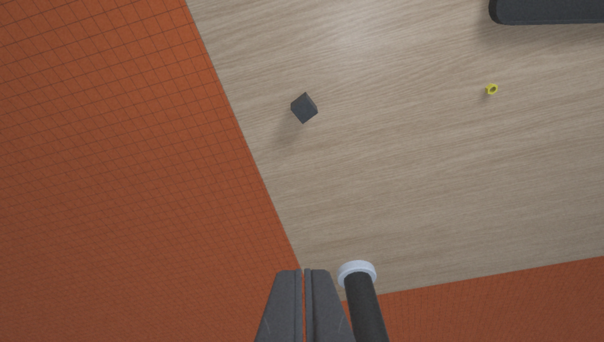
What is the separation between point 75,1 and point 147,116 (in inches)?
17.94

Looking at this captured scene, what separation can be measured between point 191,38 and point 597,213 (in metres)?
1.299

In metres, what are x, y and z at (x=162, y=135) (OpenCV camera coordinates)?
(-0.681, -0.172, 1.227)

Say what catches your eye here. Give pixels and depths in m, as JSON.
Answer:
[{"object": "cube", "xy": [303, 107], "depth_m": 0.338}, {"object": "nut", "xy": [492, 90], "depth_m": 0.360}]

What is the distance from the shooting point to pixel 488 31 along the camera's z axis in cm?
31.9

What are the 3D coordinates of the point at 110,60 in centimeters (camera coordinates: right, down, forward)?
(-78.5, -45.3, 103.1)

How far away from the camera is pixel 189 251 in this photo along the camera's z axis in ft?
5.601

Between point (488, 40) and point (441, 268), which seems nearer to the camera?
point (488, 40)

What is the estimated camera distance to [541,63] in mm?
343

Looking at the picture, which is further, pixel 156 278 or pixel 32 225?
pixel 156 278

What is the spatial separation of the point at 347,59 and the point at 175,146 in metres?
1.160

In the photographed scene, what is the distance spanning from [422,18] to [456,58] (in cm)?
7.4

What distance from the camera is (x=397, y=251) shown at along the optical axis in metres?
0.558

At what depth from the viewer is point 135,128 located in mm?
1201

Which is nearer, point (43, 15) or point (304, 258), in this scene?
point (304, 258)

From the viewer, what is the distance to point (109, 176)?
1.347m

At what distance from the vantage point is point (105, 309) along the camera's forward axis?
2073mm

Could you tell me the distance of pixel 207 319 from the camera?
87.57 inches
